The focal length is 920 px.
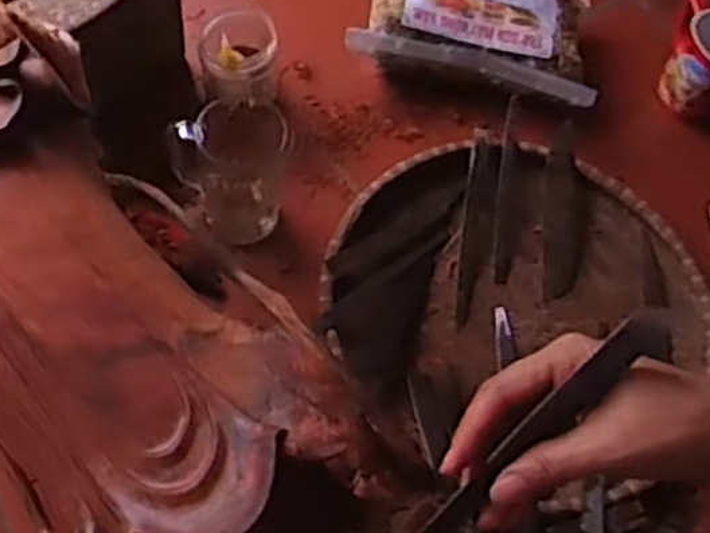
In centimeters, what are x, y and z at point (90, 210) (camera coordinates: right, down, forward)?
(-17.7, -3.7, 60.2)

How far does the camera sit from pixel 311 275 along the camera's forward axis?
0.809m

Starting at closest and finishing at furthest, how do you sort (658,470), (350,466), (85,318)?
(658,470)
(85,318)
(350,466)

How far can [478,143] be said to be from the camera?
0.855 meters

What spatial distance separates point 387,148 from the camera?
883 millimetres

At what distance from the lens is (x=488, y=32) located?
88.0cm

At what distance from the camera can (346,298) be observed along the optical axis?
782mm

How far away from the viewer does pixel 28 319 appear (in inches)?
21.92

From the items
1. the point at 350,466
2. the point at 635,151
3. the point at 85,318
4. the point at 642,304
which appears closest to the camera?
the point at 85,318

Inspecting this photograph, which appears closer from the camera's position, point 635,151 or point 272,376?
point 272,376

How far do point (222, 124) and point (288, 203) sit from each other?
115mm

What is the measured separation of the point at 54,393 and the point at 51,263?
0.083 m

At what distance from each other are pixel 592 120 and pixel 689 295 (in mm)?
189

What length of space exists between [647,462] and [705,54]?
58.1 centimetres

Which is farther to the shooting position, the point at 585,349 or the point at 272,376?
the point at 272,376

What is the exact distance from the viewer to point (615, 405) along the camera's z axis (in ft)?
1.366

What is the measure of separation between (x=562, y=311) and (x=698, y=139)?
0.783 feet

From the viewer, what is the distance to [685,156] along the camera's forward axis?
0.918m

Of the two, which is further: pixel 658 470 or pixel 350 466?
pixel 350 466

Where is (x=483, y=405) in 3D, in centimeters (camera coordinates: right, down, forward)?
(5.8, 6.3, 42.3)

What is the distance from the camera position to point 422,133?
2.930 feet

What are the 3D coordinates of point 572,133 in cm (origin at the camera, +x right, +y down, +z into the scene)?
(20.7, -12.7, 89.4)

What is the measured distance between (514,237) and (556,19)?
221 millimetres
